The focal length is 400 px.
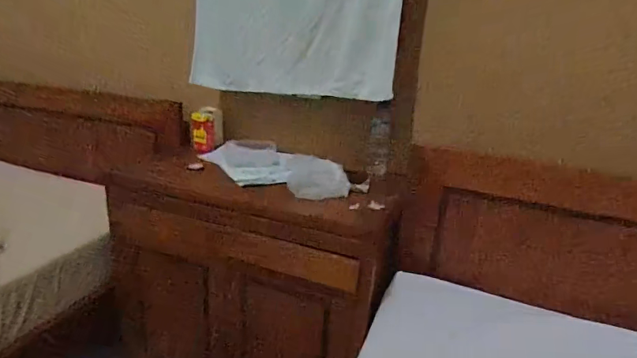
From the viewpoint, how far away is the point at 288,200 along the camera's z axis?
1.041 metres

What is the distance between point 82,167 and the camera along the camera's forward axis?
1.529 meters

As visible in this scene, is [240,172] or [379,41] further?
[240,172]

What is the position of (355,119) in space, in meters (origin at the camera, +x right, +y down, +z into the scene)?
(0.113, -0.183, 1.237)

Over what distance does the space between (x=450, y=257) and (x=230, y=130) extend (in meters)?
0.831

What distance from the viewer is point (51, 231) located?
1380 millimetres

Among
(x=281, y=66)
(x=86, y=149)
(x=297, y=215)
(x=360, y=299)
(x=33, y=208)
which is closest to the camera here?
(x=360, y=299)

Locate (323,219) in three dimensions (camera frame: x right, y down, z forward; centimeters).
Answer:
(1.2, 10.1, 100.9)

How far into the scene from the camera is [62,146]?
148.4 centimetres

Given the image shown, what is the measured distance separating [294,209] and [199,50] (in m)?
0.584

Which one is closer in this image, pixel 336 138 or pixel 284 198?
pixel 284 198

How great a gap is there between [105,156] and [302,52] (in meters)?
0.903

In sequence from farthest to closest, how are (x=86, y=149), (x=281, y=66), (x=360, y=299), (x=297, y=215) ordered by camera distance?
(x=86, y=149) → (x=281, y=66) → (x=297, y=215) → (x=360, y=299)

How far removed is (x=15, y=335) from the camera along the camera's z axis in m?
1.041

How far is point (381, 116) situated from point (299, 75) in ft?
0.897

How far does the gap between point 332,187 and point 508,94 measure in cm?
45.3

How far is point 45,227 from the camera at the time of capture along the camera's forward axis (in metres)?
1.364

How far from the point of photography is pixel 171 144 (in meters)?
1.556

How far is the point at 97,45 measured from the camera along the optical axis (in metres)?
1.440

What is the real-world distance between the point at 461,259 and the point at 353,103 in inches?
21.73

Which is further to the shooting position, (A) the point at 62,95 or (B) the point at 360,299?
(A) the point at 62,95

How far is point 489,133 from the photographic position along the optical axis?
91.1 cm

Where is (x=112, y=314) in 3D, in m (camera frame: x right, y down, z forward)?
(-0.667, 0.439, 1.292)
